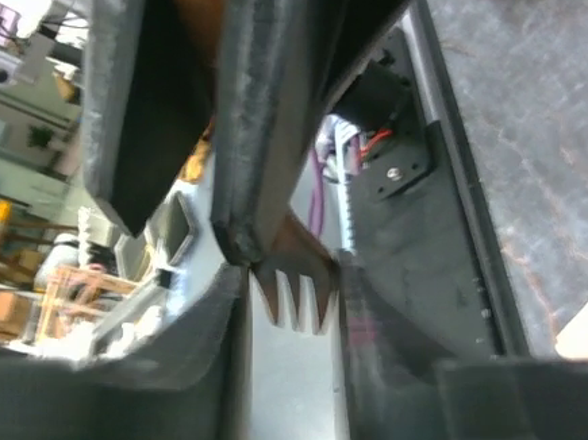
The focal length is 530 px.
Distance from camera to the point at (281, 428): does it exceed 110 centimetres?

nope

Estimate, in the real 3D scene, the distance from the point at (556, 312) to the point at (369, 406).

28.0 centimetres

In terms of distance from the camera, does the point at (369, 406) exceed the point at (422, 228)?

nope

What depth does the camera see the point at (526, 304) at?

33.0 centimetres

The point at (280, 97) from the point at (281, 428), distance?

46.2 centimetres

